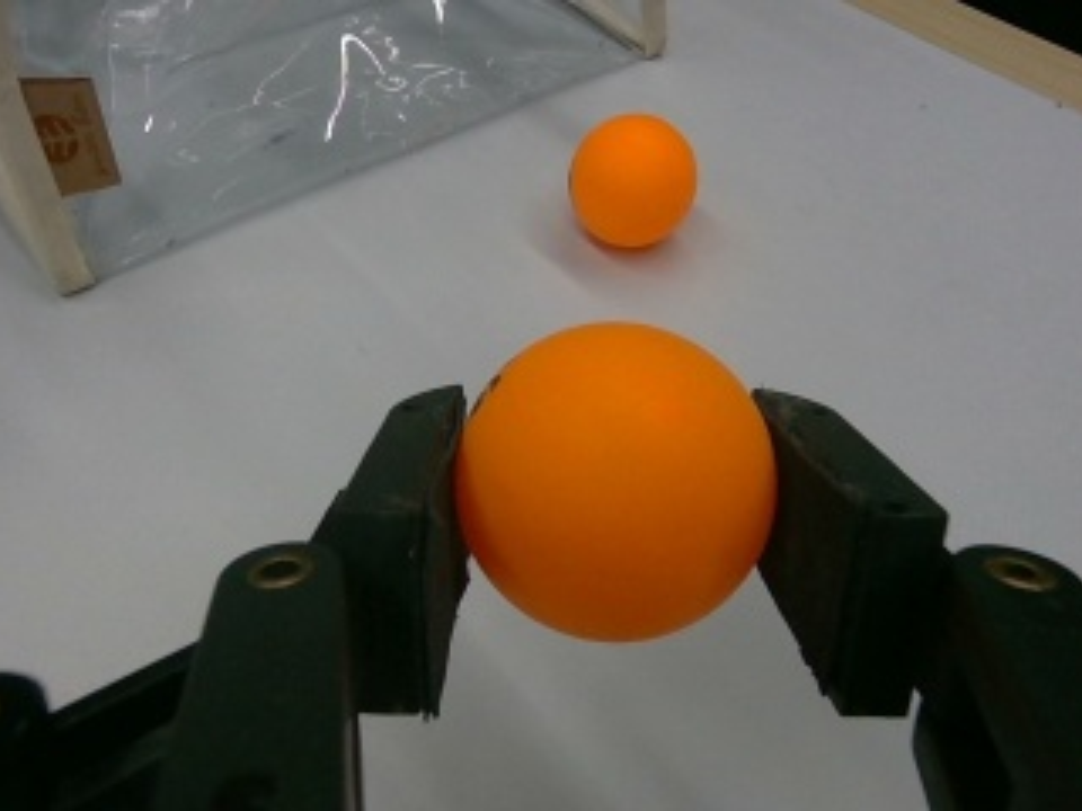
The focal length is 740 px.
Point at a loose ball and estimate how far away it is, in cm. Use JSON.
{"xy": [633, 180], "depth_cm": 21.5}
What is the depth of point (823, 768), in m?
0.150
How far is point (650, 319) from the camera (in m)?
0.223
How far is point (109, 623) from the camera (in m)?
0.162
